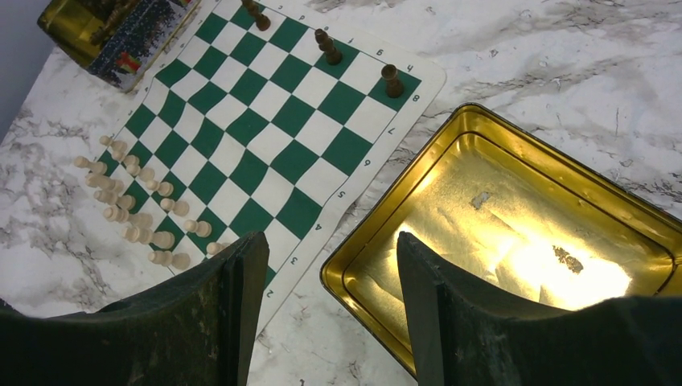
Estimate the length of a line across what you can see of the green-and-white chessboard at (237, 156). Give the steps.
Actual span ≈ 28.6 cm
Edge pixels: (175, 241), (336, 24)
Span in the image = √((336 − 175)² + (241 − 24)²) = 270 px
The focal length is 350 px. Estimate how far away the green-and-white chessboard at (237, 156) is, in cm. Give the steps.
Depth = focal length × actual span ÷ span in the image = 350 × 28.6 ÷ 270 = 37.1 cm
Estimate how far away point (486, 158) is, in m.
0.281
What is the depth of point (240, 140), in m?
0.370
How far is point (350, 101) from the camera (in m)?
0.340
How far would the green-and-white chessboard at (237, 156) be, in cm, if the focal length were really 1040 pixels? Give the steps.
Depth = focal length × actual span ÷ span in the image = 1040 × 28.6 ÷ 270 = 110.2 cm
